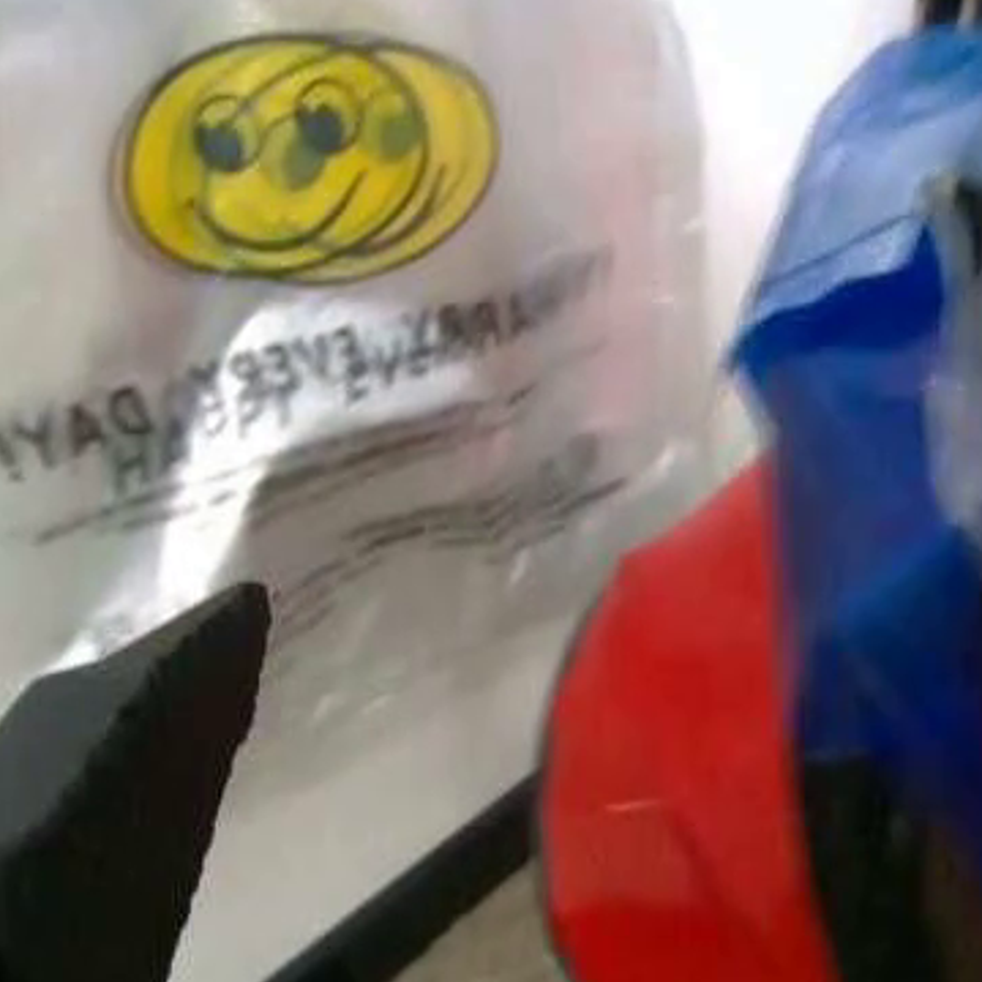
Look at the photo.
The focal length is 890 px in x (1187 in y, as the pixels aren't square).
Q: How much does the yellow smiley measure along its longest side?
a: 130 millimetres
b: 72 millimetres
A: a
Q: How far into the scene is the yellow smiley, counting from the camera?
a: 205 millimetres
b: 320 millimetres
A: b
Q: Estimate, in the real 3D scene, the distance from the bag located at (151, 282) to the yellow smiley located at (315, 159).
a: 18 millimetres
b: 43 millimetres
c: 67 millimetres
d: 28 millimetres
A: c
